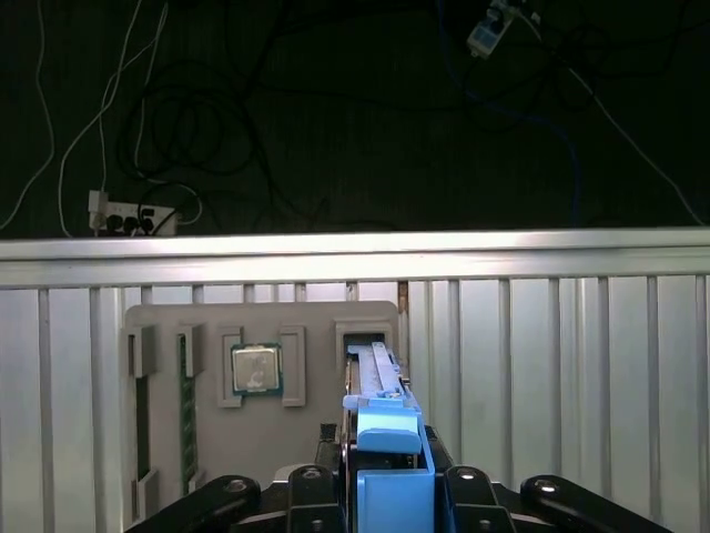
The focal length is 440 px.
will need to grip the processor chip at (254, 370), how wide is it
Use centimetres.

Around 3.5 centimetres across.

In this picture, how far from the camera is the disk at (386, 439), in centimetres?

Depth: 12.9 centimetres.

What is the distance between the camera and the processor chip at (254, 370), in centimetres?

32.0 centimetres from the camera.

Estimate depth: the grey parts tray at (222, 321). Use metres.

Its depth is about 0.330 metres.

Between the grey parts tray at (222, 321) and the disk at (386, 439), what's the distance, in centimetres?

About 22.9 centimetres, straight-line.

